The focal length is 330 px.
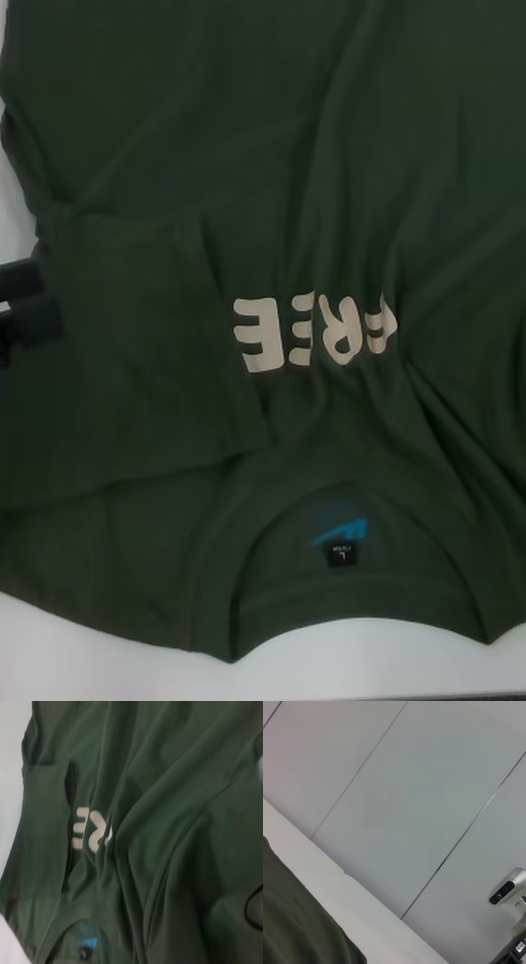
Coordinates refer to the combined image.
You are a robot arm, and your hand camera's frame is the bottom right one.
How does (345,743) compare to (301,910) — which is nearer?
(301,910)

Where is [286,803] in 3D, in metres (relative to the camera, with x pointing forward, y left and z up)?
(1.093, 0.347, 0.094)

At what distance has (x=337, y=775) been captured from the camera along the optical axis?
104.8cm

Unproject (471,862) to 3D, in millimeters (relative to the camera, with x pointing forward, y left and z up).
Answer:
(883, -205, -80)

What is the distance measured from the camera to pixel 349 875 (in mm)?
986

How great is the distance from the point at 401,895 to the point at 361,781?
36.5 centimetres

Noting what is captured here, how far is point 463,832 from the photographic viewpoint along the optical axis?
2.957ft

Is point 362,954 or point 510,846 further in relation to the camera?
point 510,846

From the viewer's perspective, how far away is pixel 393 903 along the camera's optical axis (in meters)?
0.934

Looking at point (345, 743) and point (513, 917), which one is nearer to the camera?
point (513, 917)

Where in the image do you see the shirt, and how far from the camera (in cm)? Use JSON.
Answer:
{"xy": [272, 921], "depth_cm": 47.3}

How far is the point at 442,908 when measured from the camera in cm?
89.0

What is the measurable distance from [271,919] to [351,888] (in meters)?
0.401

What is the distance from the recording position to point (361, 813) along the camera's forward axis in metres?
1.006

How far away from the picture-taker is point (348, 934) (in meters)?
0.613

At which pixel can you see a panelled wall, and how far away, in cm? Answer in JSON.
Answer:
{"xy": [415, 794], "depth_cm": 96.0}

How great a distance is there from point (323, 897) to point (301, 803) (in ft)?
1.535

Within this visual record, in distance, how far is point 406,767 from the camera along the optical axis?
3.215 ft

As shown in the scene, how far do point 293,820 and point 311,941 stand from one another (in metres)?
0.669
